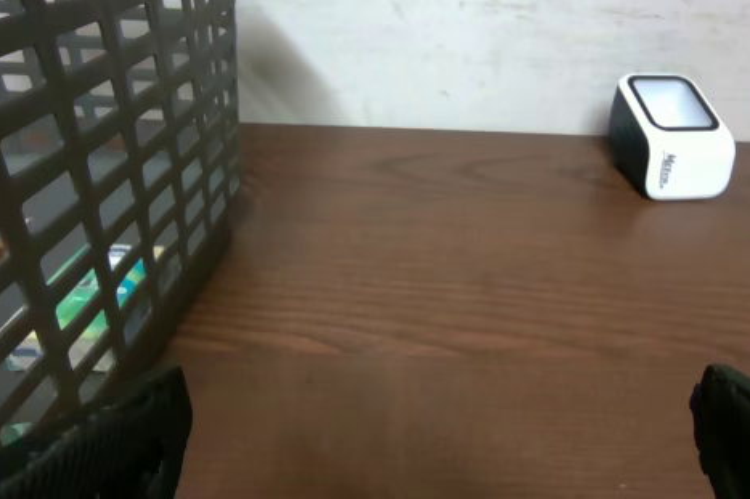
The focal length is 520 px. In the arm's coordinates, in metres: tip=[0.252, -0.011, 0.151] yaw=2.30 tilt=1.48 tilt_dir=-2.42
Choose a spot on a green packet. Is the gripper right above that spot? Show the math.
Green packet: pixel (82, 296)
Spot straight below the gripper: below the picture
Gap right in the picture: about -0.142 m
Gap up in the picture: about 0.100 m
Picture right, in the arm's axes = (cos(yaw), sin(yaw)) = (cos(2.30), sin(2.30)) = (-0.666, 0.746)
Picture up, in the arm's axes = (-sin(yaw), cos(yaw)) = (-0.746, -0.666)
Move = gap right * picture right + gap up * picture up = -0.142 * (-0.666, 0.746) + 0.100 * (-0.746, -0.666) = (0.020, -0.173) m
Target = tip + move = (0.252, -0.011) + (0.020, -0.173) = (0.272, -0.184) m
Distance to move = sqrt(0.020^2 + (-0.173)^2) = 0.174 m
Lined up (within 0.02 m)? 0.174 >= 0.02, so no
